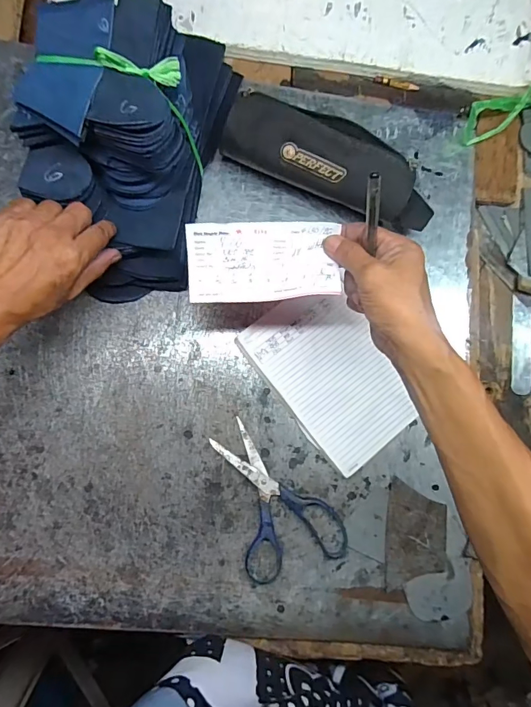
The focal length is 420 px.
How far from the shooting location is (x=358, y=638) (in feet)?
1.467

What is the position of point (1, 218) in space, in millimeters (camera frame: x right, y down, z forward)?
(-211, -108, 339)

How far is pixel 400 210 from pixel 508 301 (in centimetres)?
20.6

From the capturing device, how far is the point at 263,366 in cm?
47.2

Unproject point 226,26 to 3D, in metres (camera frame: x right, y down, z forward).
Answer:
(-0.047, -0.390, 0.506)

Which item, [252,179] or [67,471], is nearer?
[67,471]

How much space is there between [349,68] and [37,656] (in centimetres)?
143.6

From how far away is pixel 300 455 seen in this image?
1.548 ft

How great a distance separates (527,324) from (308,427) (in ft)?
1.051

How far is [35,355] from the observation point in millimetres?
457

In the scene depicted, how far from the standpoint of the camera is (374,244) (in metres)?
0.365

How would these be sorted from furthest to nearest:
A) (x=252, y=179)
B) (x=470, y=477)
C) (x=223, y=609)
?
(x=252, y=179), (x=223, y=609), (x=470, y=477)

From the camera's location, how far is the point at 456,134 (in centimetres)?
53.9

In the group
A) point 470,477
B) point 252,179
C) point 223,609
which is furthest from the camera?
point 252,179

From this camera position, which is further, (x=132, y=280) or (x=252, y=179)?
(x=252, y=179)

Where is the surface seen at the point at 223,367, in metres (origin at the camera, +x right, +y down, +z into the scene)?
(-0.048, 0.015, 0.476)

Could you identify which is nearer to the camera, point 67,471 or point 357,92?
point 67,471

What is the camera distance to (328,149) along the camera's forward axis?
1.464 feet

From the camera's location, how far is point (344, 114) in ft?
1.726

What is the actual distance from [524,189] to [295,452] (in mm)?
466

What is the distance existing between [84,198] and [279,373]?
0.848ft

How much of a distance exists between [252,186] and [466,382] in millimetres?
334

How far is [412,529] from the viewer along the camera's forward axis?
46.4 cm
